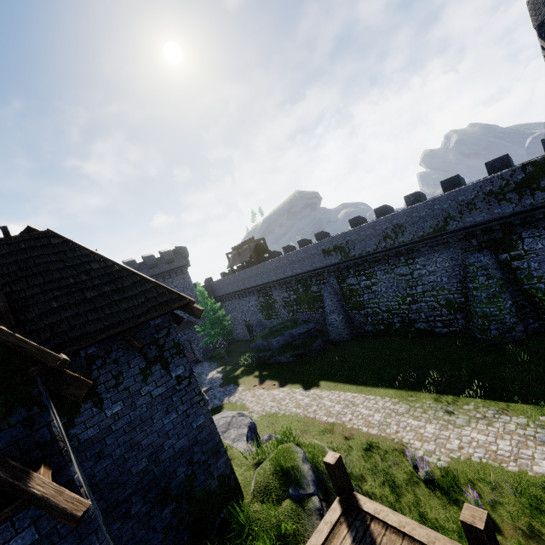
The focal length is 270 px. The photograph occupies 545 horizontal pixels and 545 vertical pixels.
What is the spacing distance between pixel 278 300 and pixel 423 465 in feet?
84.0

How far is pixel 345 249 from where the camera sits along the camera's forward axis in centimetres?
2534

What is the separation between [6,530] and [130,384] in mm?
3651

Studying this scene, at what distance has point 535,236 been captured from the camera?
1633 cm

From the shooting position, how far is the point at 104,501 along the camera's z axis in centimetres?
589

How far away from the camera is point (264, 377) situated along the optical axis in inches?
1028

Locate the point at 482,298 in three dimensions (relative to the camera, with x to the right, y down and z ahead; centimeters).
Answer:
(1381, 171, 1792)

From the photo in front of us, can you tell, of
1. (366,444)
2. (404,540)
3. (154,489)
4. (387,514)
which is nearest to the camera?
(404,540)

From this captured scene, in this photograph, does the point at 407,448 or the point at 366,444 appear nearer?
the point at 407,448

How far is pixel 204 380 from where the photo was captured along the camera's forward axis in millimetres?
31266

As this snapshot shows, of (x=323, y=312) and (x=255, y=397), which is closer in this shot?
(x=255, y=397)

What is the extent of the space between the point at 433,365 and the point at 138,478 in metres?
17.6

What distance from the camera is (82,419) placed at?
5.94 m

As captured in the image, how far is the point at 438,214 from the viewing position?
62.6ft

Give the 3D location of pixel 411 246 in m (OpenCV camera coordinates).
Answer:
(10.79, -2.01, 21.12)

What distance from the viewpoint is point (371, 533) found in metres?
5.85

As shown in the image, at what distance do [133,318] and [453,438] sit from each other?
548 inches

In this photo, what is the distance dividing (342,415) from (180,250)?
3306 centimetres

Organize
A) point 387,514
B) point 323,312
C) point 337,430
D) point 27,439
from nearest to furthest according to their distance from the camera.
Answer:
point 27,439, point 387,514, point 337,430, point 323,312

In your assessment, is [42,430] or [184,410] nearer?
[42,430]

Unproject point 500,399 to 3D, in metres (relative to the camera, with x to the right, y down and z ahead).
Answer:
(10.89, 6.08, 13.02)

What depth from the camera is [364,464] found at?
483 inches

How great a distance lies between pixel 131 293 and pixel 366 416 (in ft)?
47.3
